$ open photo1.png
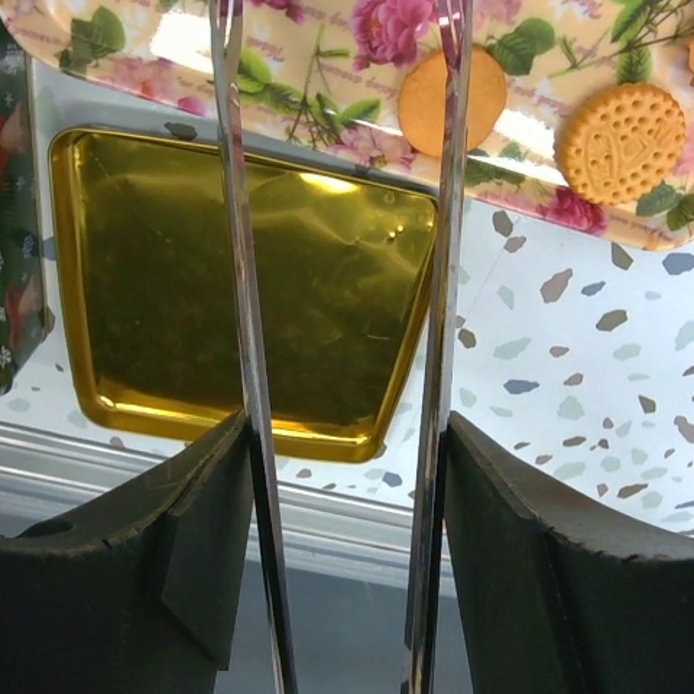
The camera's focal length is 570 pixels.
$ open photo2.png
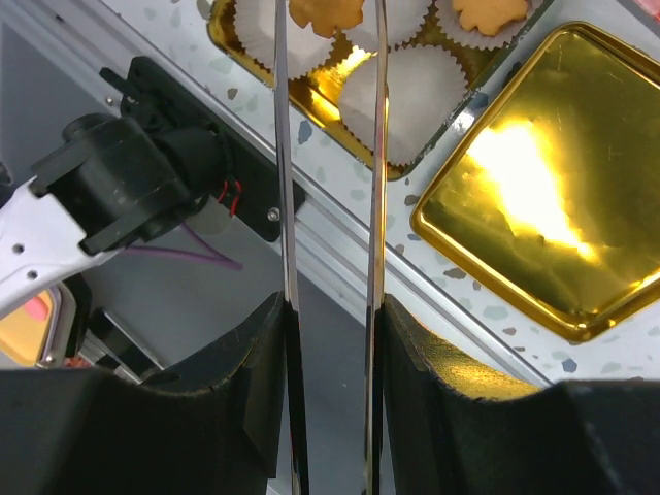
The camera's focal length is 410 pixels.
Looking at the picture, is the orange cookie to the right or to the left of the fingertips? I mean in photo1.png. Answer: right
